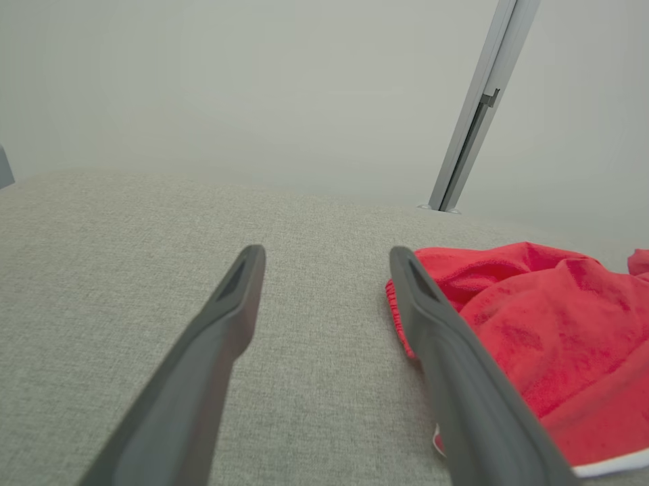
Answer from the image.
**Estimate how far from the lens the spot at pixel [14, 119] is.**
68.2 cm

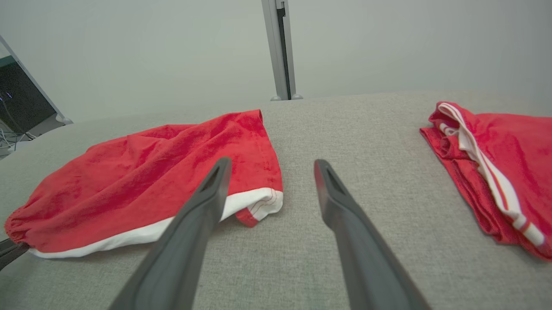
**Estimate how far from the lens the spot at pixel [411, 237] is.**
16.5 cm

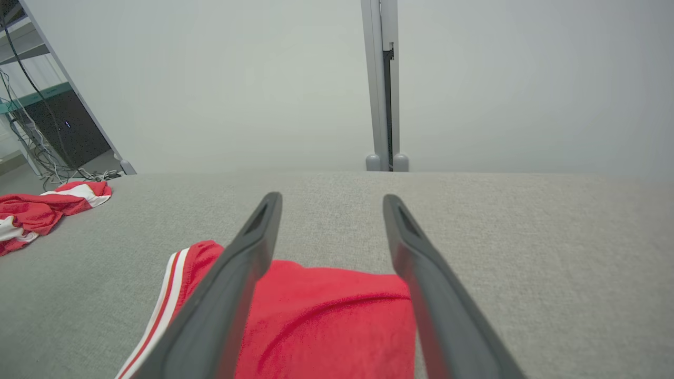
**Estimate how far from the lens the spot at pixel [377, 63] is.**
55.3 cm

